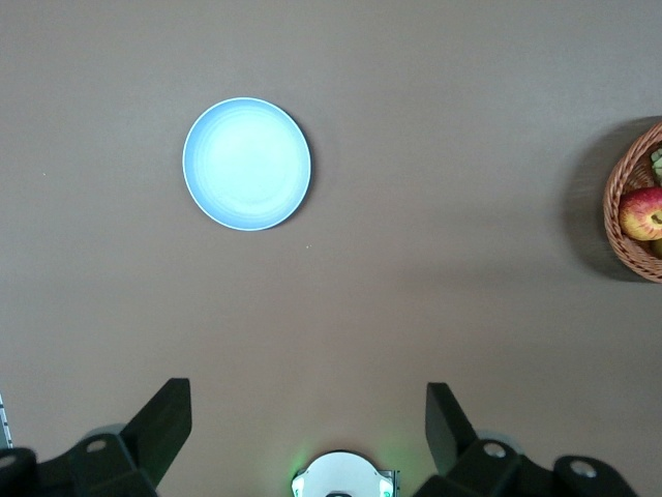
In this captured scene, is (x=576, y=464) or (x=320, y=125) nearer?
(x=576, y=464)

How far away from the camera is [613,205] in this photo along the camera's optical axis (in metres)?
0.547

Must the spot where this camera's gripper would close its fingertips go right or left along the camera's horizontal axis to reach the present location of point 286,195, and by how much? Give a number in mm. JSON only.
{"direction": "left", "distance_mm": 66}

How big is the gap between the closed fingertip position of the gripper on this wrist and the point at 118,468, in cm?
8.0

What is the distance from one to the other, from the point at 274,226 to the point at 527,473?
581 millimetres

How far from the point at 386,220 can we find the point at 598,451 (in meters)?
0.563

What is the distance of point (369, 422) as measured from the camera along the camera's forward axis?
72.5 cm

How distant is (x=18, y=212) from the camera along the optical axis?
680 millimetres

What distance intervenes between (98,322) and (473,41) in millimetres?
772

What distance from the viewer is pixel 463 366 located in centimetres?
68.7

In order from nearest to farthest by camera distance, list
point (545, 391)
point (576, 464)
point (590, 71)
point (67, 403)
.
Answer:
1. point (576, 464)
2. point (590, 71)
3. point (545, 391)
4. point (67, 403)

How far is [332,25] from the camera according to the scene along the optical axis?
581 mm

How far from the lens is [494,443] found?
107 millimetres

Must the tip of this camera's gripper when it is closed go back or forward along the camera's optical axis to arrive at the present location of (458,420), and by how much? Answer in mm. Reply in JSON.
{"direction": "back", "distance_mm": 44}

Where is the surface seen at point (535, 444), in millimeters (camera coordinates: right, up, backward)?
(360, -343, -711)

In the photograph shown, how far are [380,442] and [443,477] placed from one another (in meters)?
0.713

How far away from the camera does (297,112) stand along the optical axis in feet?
2.008

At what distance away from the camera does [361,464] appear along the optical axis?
73.0 centimetres

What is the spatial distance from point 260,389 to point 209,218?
12.58 inches

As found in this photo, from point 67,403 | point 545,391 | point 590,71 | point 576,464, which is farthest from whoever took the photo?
point 67,403

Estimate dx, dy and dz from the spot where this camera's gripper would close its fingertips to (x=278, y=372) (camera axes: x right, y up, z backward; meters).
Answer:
(-0.089, -0.151, -0.551)

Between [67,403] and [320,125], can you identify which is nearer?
[320,125]

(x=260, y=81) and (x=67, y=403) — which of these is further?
(x=67, y=403)

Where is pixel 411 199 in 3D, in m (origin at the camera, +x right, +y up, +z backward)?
(0.121, 0.084, -0.630)

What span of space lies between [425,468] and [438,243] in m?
0.425

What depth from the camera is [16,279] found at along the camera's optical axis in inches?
27.91

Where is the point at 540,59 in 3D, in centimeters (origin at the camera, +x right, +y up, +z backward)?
(29.7, 27.8, -57.2)
